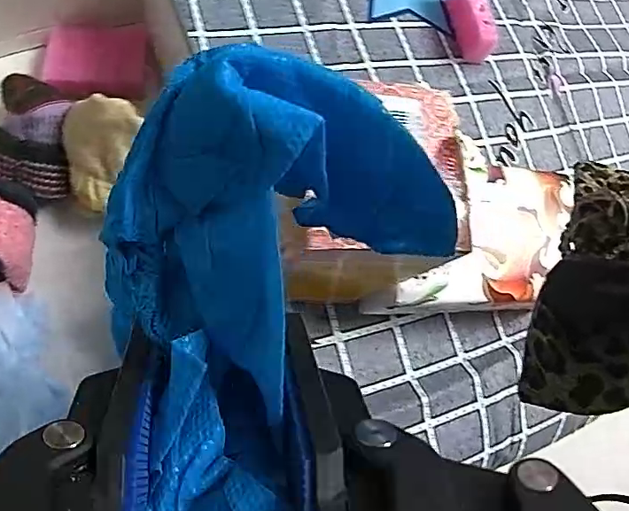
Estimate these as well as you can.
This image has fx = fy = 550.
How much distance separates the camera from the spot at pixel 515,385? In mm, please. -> Approximately 374mm.
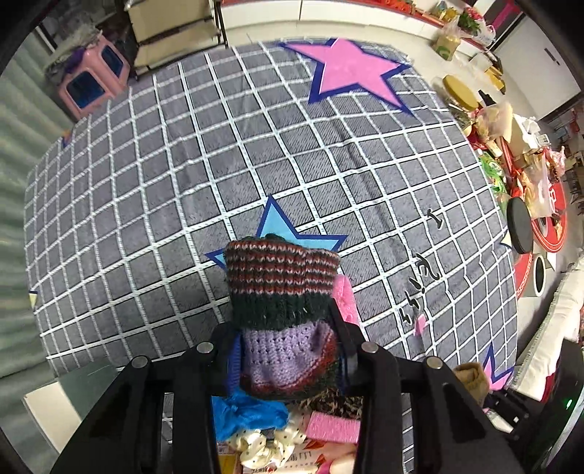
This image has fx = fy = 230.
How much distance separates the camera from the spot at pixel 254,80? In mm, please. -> Approximately 245mm.
